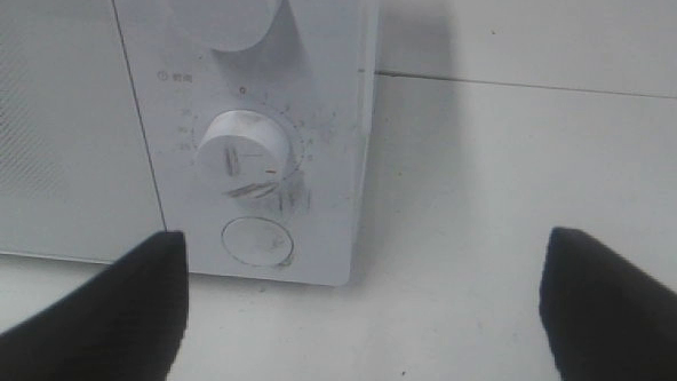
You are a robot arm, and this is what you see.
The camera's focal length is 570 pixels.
**Gripper needs to face the microwave at x=189, y=13. What's the shift across and up/down (cm)?**
5.9 cm to the left and 3.7 cm up

**how far is the hand from the round button at x=257, y=241 at the finger tips
Measure in cm.**
Around 17.6 cm

**How far does the arm still need to advance before the fingertips are even with the microwave at x=189, y=13 (cm)?**
Around 9.7 cm

